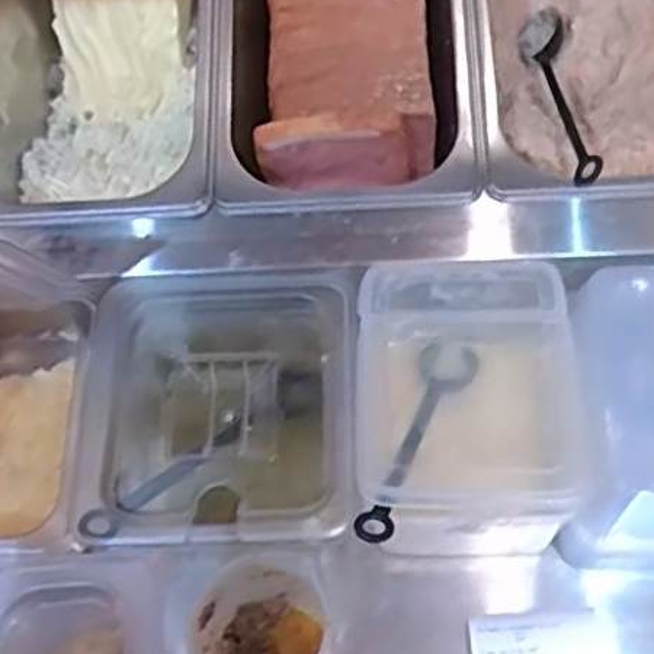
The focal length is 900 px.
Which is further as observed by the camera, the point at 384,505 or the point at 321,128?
the point at 321,128

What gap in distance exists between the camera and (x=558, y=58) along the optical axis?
2.182ft

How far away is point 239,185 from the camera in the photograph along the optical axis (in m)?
0.575

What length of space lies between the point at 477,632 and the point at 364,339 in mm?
187

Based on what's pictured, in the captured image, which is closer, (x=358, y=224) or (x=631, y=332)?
(x=631, y=332)

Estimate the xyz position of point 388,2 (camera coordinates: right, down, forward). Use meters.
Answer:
(0.043, -0.220, 0.618)

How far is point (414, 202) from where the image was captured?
0.566m

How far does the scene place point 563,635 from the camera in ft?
1.719

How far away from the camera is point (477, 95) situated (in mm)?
586

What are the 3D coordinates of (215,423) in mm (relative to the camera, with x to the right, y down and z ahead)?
(-66, 58, 535)

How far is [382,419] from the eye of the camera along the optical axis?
508 millimetres

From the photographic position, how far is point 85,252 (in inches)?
22.37

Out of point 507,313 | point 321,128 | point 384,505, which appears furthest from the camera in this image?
point 321,128

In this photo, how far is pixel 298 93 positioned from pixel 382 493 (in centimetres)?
27.2

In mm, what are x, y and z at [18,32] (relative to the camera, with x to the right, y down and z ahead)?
(-222, -212, 667)

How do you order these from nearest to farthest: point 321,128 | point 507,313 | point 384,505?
point 384,505 < point 507,313 < point 321,128

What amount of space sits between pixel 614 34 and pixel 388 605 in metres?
0.439

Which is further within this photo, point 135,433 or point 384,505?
point 135,433

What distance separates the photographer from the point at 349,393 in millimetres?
508

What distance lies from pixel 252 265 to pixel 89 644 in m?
0.245

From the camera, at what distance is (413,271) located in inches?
21.17

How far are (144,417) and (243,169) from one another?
16.8 centimetres

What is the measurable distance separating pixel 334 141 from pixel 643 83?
224mm
